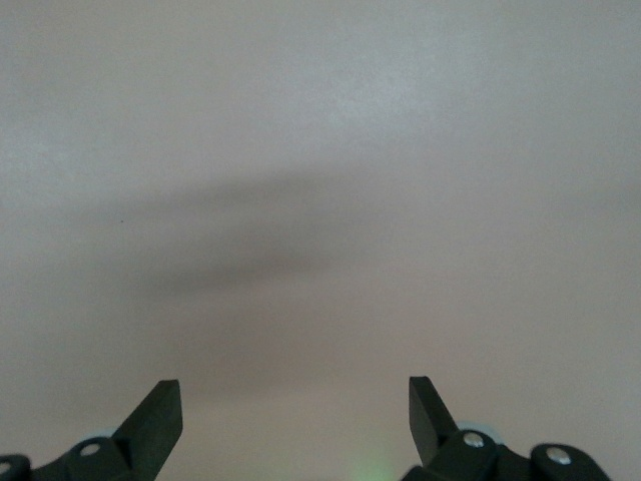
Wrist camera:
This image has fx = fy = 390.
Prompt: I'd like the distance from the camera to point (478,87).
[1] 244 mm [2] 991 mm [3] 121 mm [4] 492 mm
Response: 4

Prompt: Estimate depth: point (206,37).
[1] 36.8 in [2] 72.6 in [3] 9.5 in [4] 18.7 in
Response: 4

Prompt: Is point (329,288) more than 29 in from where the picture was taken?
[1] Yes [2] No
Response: 2

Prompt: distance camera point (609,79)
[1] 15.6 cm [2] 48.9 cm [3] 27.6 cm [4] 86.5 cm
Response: 2

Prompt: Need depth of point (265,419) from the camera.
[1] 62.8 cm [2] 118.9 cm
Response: 1

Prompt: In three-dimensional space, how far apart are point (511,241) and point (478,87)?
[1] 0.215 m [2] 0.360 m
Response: 1

